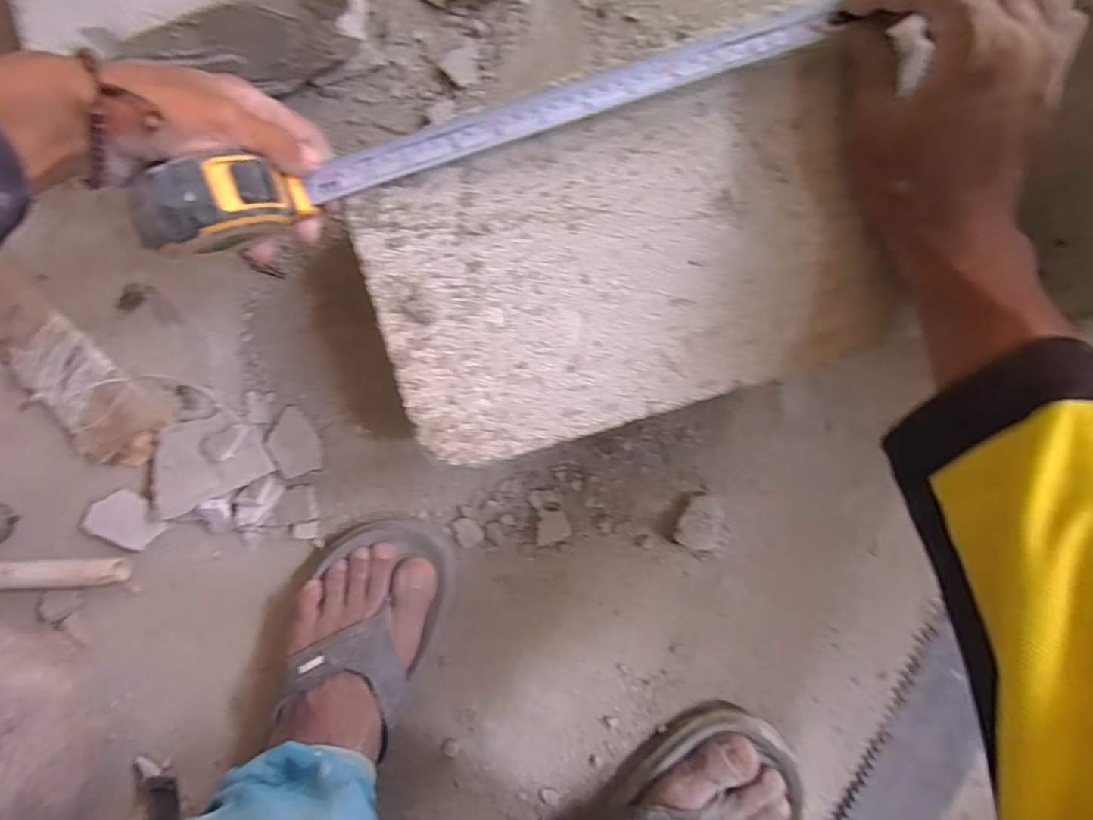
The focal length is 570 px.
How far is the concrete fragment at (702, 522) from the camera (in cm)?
42.7
